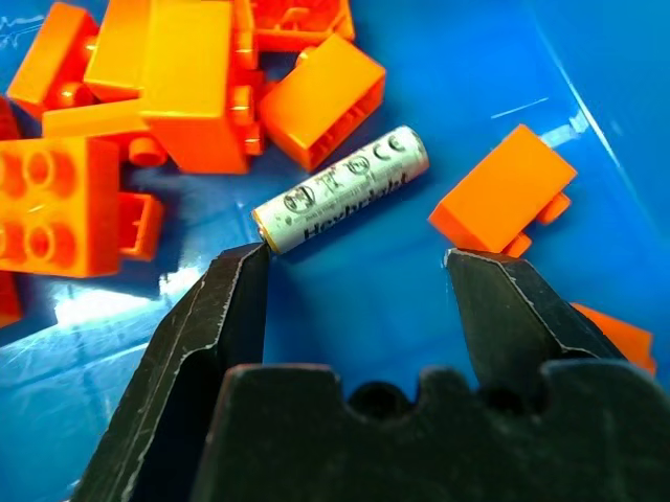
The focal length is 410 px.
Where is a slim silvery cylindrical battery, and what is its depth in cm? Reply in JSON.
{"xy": [342, 189], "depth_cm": 10.0}
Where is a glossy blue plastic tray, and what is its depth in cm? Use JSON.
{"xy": [586, 64], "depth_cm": 11.7}
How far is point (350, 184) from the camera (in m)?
0.101
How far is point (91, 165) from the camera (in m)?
0.087
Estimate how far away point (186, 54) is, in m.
0.090
